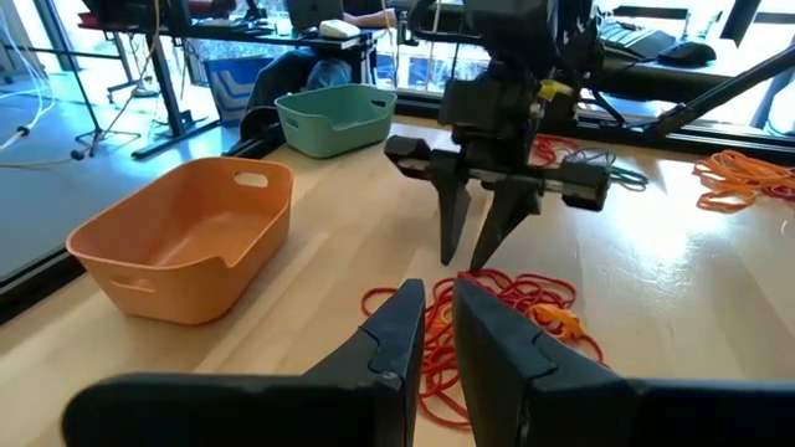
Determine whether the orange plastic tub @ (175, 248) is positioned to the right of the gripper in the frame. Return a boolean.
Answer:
False
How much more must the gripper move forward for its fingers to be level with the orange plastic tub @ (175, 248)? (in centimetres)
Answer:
Roughly 21.2 cm.
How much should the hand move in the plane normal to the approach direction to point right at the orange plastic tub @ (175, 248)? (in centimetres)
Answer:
20.0 cm left, 7.6 cm down.
